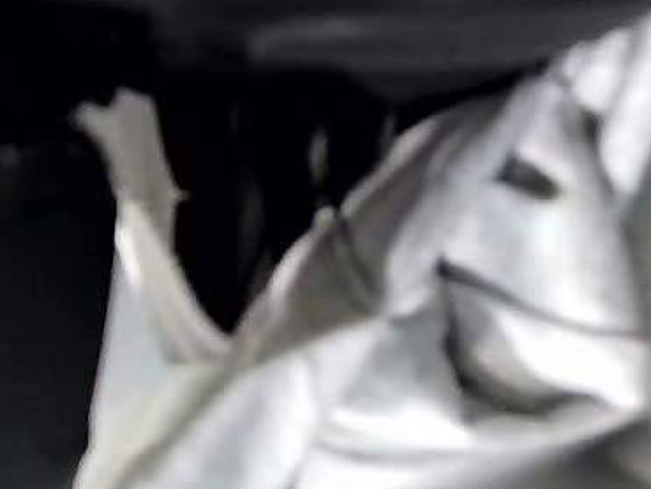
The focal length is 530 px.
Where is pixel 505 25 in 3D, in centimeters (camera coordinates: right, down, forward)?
(2.3, -2.8, 6.7)

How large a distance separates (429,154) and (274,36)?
3.3cm

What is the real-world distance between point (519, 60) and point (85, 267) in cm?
6.6

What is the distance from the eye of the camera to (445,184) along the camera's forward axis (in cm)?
8.4

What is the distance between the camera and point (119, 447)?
0.299 ft

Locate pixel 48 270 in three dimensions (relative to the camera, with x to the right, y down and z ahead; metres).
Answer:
(-0.032, 0.003, 0.062)

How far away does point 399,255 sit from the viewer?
0.282 feet

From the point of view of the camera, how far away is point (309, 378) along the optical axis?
87mm

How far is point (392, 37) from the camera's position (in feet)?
0.218

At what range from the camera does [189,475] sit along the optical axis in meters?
0.080

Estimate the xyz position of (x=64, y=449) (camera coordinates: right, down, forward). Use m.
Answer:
(-0.034, 0.027, 0.073)

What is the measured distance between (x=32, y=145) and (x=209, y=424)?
0.152ft

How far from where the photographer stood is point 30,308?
2.43 inches

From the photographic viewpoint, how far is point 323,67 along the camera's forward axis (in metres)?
0.073

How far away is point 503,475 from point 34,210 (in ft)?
0.387

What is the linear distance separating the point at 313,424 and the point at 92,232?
48 millimetres

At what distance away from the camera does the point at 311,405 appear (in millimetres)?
88
